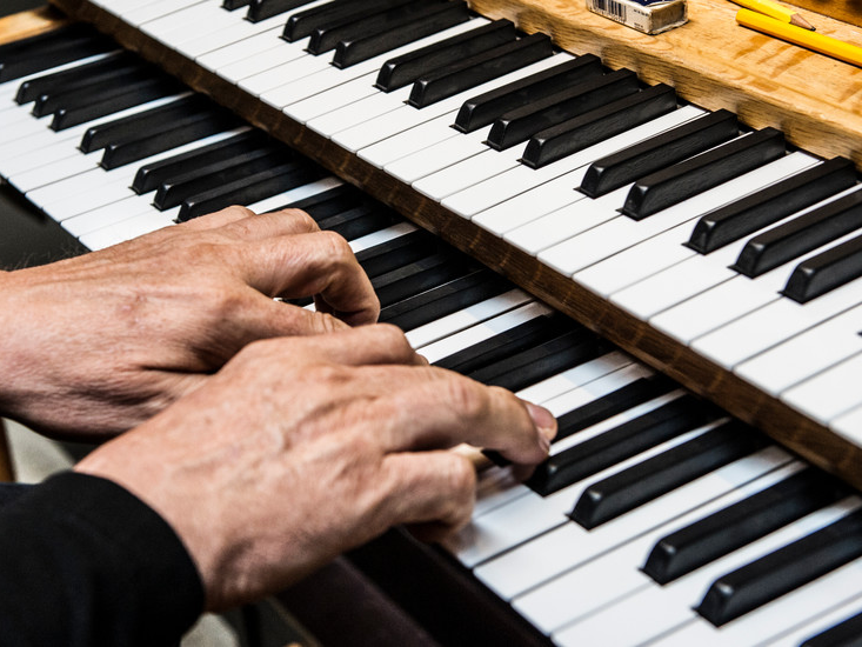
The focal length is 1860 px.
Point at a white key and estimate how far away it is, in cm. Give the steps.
Pixel: (620, 529)
Opposite edges: (488, 584), (787, 454)
Apparent size = sqrt((787 - 488)^2 + (584 - 454)^2) = 326 px
True size: about 11.4 cm
Depth = focal length * true size / apparent size = 1860 * 11.4 / 326 = 65.0 cm
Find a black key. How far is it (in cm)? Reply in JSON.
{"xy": [799, 564], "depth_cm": 62.7}
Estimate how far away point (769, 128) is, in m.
0.764
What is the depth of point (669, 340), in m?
0.685
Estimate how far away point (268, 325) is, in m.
0.696
